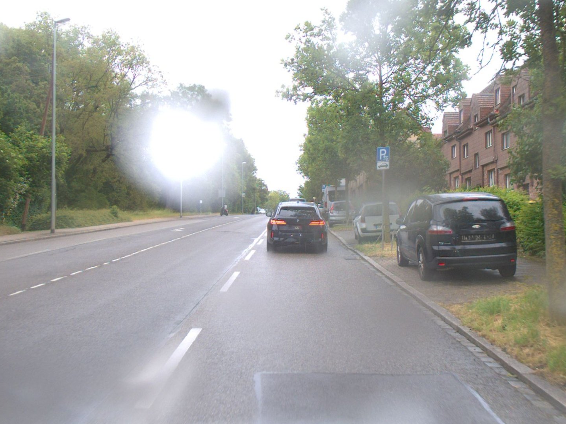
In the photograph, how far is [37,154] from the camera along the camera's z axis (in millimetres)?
32274

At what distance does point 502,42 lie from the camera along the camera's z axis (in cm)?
842

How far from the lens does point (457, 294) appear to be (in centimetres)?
1043

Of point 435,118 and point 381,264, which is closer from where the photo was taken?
point 381,264

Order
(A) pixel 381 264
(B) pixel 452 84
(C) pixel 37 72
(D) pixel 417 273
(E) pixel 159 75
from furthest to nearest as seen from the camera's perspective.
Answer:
(E) pixel 159 75
(C) pixel 37 72
(B) pixel 452 84
(A) pixel 381 264
(D) pixel 417 273

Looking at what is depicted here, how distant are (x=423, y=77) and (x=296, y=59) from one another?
4628 millimetres

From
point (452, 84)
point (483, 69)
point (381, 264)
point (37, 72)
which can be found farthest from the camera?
point (37, 72)

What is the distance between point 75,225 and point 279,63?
22.0 m

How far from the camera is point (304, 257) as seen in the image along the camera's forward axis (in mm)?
18632

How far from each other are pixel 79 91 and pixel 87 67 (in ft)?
7.61

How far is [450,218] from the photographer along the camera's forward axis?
464 inches

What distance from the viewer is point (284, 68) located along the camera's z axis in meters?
20.3

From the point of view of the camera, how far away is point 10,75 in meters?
45.5

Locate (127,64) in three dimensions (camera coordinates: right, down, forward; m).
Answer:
(-15.33, -13.91, 62.83)

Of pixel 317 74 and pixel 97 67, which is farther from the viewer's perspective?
pixel 97 67

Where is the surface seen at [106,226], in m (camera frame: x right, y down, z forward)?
(-11.43, 0.90, 41.65)

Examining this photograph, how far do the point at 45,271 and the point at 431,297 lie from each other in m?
8.57

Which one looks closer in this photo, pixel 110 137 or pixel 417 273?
pixel 417 273

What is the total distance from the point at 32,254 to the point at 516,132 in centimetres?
1401

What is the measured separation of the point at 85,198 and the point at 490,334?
62.1 m

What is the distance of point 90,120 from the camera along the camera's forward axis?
206 ft

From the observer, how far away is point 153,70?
68.2m

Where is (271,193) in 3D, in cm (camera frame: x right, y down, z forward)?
(-35, -51, 1881)
